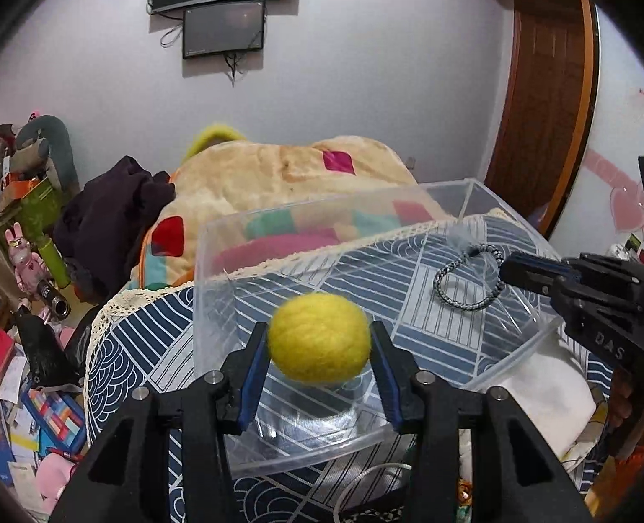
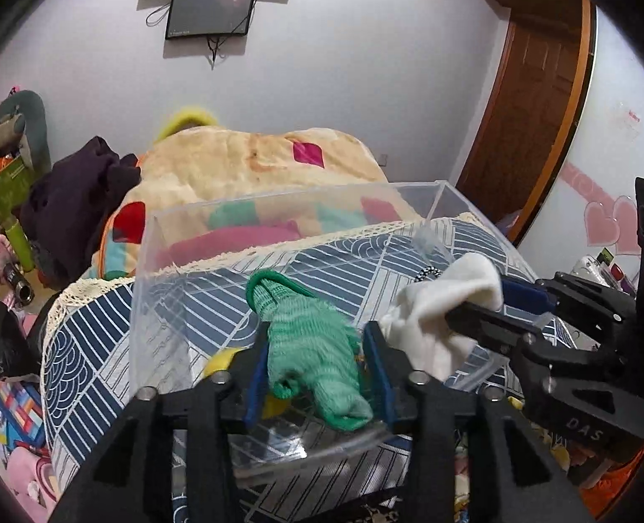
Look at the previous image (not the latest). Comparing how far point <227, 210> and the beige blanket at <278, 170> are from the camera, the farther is the beige blanket at <278, 170>.
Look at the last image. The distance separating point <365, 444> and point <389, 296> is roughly 5.9 inches.
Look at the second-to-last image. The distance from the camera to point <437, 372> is 6.3 inches.
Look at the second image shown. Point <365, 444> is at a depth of 2.9 inches.
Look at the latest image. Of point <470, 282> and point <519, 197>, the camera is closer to point <470, 282>.
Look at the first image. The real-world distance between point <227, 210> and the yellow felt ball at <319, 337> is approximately 19.3 inches.
